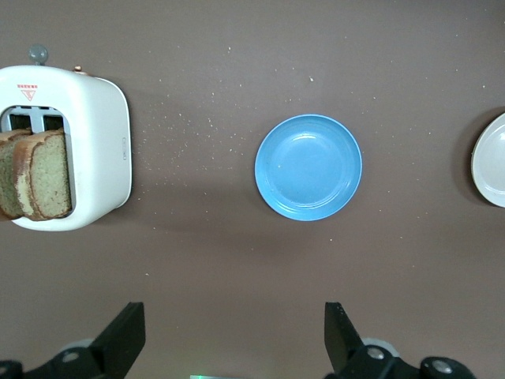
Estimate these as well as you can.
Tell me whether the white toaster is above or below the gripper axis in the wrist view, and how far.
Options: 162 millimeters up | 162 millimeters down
162 millimeters up
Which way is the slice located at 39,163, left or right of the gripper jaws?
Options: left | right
left
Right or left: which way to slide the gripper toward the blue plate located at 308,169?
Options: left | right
right
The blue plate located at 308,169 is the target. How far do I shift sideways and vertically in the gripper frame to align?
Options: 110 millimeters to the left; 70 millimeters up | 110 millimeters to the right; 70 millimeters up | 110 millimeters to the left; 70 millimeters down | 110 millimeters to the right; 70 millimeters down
110 millimeters to the right; 70 millimeters up
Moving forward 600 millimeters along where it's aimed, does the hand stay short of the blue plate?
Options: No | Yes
No
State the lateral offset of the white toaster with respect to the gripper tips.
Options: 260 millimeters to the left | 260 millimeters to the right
260 millimeters to the left
